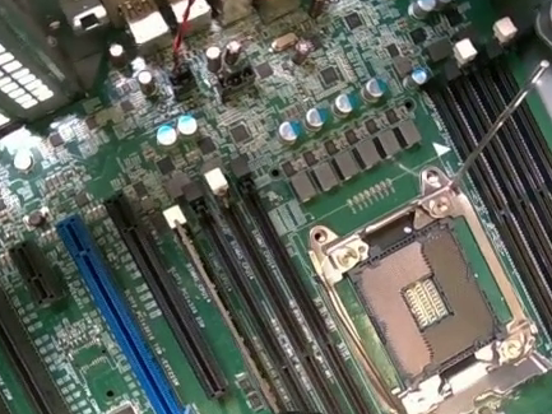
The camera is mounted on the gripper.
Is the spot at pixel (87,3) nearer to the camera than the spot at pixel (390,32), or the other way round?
spot at pixel (87,3)
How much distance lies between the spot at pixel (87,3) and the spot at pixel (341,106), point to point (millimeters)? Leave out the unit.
104
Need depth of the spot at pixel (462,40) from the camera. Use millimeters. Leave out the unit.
222
